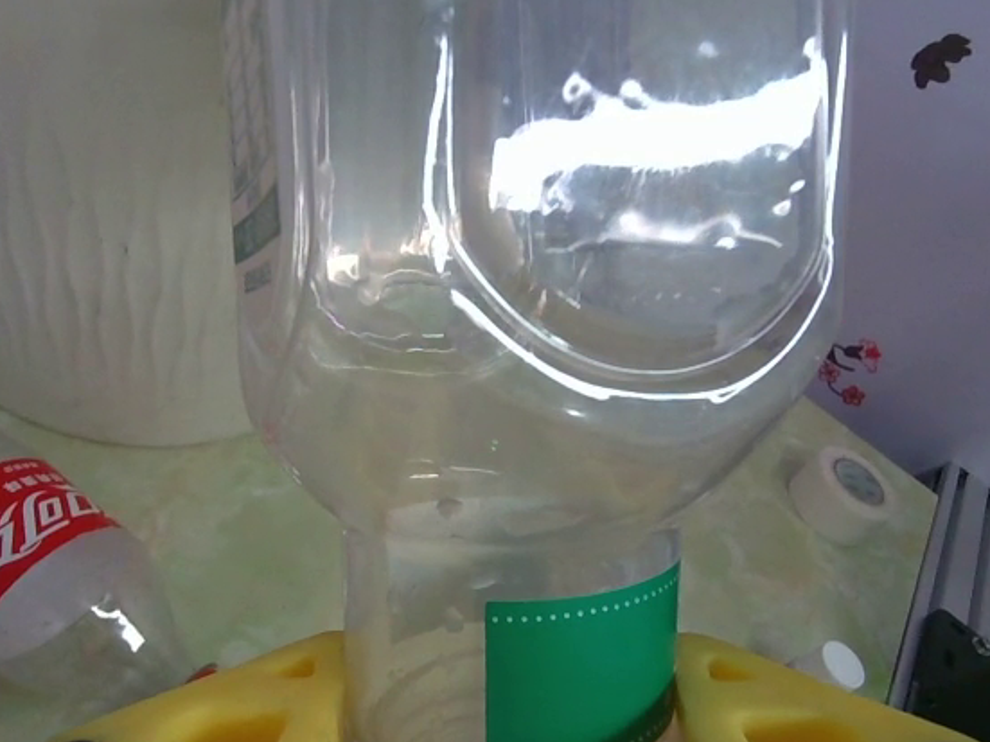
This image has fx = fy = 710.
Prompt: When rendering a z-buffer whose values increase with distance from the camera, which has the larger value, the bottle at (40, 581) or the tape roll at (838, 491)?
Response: The tape roll.

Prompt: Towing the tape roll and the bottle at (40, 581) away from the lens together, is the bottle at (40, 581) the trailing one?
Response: Yes.

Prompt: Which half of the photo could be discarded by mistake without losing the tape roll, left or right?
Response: Left.

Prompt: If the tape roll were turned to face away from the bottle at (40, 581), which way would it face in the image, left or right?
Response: Right.

